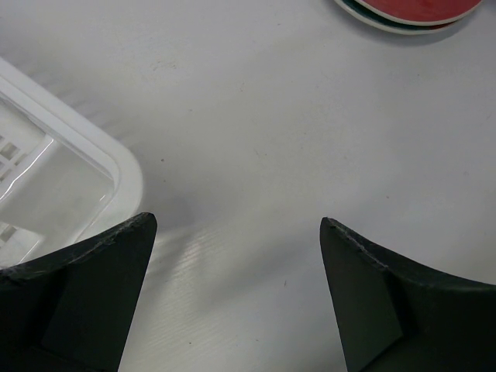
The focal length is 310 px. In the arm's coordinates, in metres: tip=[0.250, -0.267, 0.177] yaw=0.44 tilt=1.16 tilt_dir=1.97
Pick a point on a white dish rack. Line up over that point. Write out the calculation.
White dish rack: at (71, 182)
Going straight down, the gripper lands at: (226, 249)
Gap right in the image ≈ -0.128 m
Gap up in the image ≈ 0.045 m
Image right, in the arm's axes = (cos(yaw), sin(yaw)) = (cos(0.44), sin(0.44)) = (0.905, 0.426)
Image up, in the arm's axes = (-sin(yaw), cos(yaw)) = (-0.426, 0.905)
Move = gap right × image right + gap up × image up = -0.128 × (0.905, 0.426) + 0.045 × (-0.426, 0.905) = (-0.135, -0.014) m
New position = tip + move = (0.250, -0.267) + (-0.135, -0.014) = (0.115, -0.281) m
Distance to move = √((-0.135)² + (-0.014)²) = 0.136 m
Lined up already (within 0.02 m)? 0.136 ≥ 0.02, so no
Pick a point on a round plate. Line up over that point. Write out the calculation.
Round plate: at (411, 12)
Going straight down, the gripper lands at: (226, 249)
Gap right in the image ≈ 0.207 m
Gap up in the image ≈ 0.273 m
Image right, in the arm's axes = (cos(yaw), sin(yaw)) = (cos(0.44), sin(0.44)) = (0.905, 0.426)
Image up, in the arm's axes = (-sin(yaw), cos(yaw)) = (-0.426, 0.905)
Move = gap right × image right + gap up × image up = 0.207 × (0.905, 0.426) + 0.273 × (-0.426, 0.905) = (0.071, 0.335) m
New position = tip + move = (0.250, -0.267) + (0.071, 0.335) = (0.321, 0.068) m
Distance to move = √(0.071² + 0.335²) = 0.342 m
Lined up already (within 0.02 m)? 0.342 ≥ 0.02, so no
